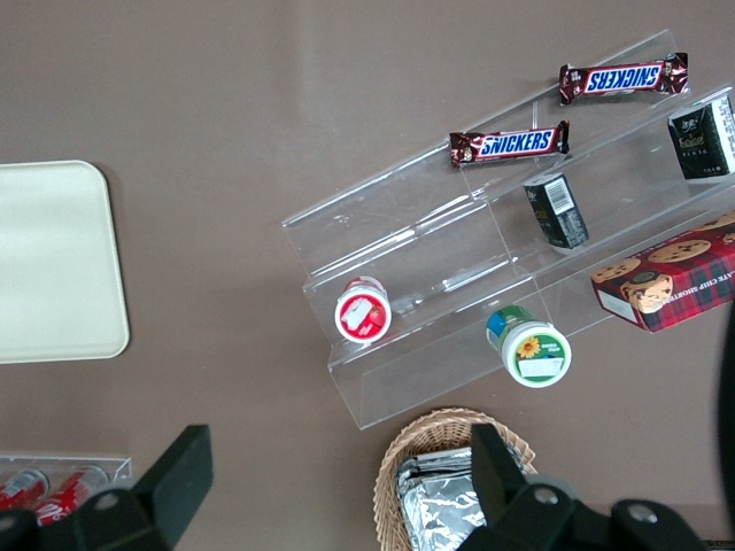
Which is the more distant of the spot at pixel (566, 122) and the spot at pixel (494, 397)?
the spot at pixel (494, 397)
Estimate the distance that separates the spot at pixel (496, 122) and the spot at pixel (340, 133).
18.9 cm
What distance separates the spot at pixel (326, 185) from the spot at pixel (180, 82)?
21.0 cm
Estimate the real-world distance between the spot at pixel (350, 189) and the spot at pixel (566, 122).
25.7 cm
